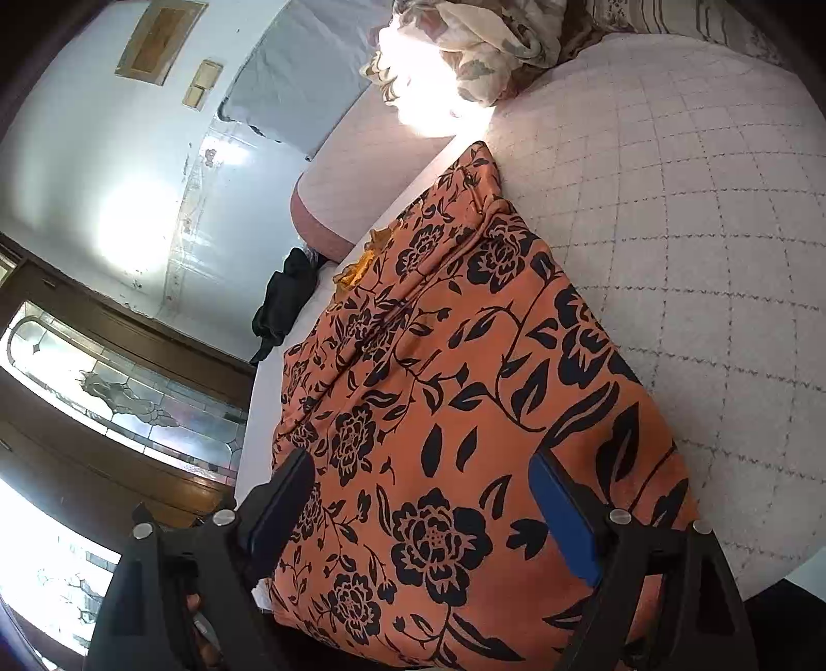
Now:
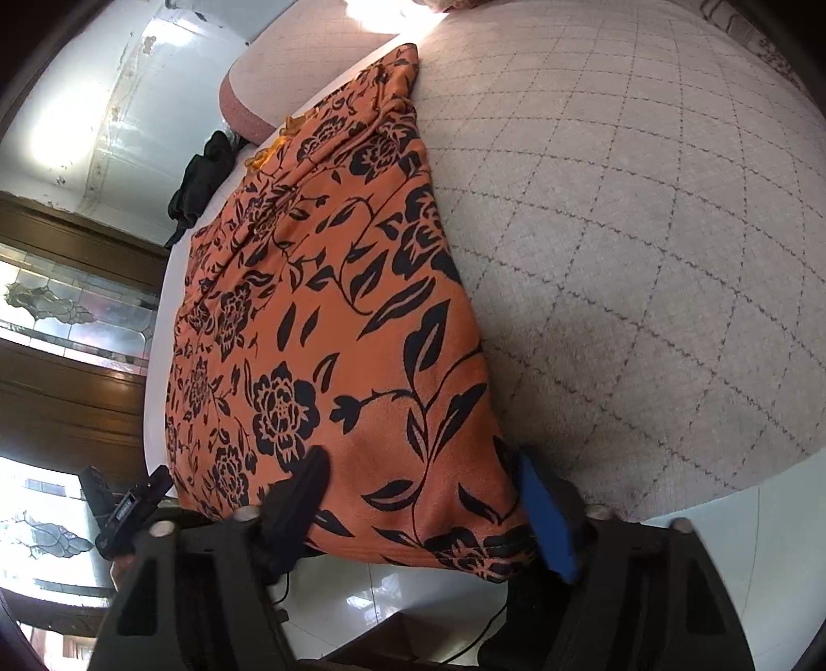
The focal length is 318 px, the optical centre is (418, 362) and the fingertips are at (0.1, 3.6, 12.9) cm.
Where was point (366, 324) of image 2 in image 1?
[541, 441]
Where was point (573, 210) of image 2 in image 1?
[715, 287]
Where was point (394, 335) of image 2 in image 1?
[581, 448]
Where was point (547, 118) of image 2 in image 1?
[653, 197]
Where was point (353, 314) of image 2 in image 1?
[522, 432]
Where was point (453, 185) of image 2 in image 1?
[592, 283]
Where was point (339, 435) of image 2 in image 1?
[520, 561]
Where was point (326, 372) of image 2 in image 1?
[496, 497]
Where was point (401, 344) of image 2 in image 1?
[592, 457]
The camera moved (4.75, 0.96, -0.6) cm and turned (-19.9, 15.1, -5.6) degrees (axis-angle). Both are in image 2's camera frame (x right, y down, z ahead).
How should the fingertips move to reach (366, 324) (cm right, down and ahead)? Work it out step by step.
Same point in image 1: (541, 441)
Lens distortion: too large to triangulate
Estimated depth: about 17.0 cm
Right of the camera = (x - centre x) * depth / focal length = (366 - 418) * 17.0 / 318 = -2.8 cm
Down from the camera = (y - centre y) * depth / focal length = (324 - 362) * 17.0 / 318 = -2.0 cm
Offset = (right, down, depth) - fingertips = (-2.8, -2.0, 17.0) - (0.1, 3.6, 12.9) = (-2.9, -5.6, 4.1) cm
Between the fingers? no
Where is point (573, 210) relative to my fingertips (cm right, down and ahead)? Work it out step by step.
Same point in image 1: (715, 287)
Lens distortion: too large to triangulate
Estimated depth: about 12.3 cm
Right of the camera: about 7.2 cm
Down from the camera: about -7.1 cm
Offset = (right, down, depth) - fingertips = (7.2, -7.1, 12.3) - (0.1, 3.6, 12.9) = (7.1, -10.7, -0.6) cm
Between the fingers? no
